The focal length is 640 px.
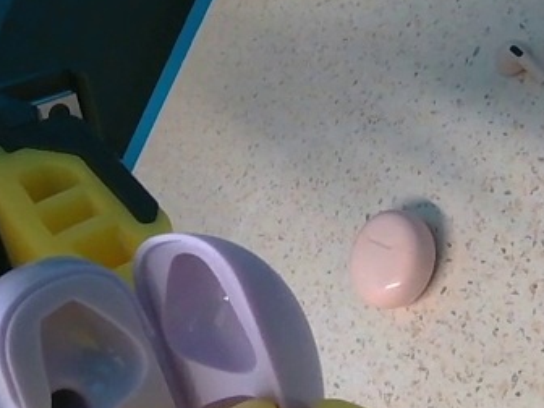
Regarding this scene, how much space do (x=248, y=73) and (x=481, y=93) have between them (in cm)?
26.0

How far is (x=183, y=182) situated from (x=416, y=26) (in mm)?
275

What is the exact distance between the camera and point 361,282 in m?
0.316

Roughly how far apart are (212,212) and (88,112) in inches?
13.25

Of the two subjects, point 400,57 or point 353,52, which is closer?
point 400,57

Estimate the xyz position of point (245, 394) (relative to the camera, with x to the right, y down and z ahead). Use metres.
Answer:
(-0.004, 0.027, 0.091)

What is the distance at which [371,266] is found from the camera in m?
0.312

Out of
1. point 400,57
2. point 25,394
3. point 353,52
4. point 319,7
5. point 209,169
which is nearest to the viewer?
point 25,394

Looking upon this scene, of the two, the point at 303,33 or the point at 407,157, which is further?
the point at 303,33

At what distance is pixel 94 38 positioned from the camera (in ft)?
2.305

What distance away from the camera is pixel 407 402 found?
0.294 metres

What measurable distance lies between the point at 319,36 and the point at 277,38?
64mm

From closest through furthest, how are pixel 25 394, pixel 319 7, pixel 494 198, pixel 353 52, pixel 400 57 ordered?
pixel 25 394
pixel 494 198
pixel 400 57
pixel 353 52
pixel 319 7

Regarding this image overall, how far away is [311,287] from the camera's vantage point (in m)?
0.378

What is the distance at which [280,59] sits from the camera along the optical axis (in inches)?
19.49

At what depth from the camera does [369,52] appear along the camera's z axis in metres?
0.400

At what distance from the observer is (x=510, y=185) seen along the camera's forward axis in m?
0.282

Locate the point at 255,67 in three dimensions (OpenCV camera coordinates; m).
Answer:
(-0.014, -0.114, 0.529)

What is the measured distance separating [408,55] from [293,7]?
0.165m

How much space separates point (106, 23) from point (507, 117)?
20.70 inches

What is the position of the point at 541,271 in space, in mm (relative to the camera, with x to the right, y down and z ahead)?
(111, 28, 257)

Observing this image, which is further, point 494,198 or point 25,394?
point 494,198

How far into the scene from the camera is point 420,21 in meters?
0.369
